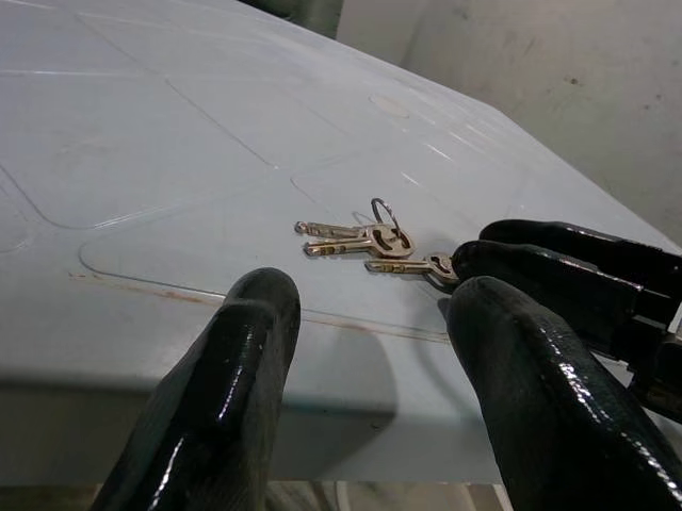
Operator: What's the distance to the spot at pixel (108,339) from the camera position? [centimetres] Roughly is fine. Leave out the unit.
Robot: 10
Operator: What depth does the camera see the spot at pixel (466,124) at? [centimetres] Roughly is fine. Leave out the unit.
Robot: 61
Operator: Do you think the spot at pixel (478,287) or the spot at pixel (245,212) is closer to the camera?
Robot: spot at pixel (478,287)
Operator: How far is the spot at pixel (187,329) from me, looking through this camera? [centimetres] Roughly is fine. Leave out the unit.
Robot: 11
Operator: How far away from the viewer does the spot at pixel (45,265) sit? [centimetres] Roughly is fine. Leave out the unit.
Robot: 11
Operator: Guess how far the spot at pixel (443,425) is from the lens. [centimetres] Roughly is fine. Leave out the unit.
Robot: 13
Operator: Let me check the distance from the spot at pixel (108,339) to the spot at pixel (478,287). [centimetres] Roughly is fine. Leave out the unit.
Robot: 9
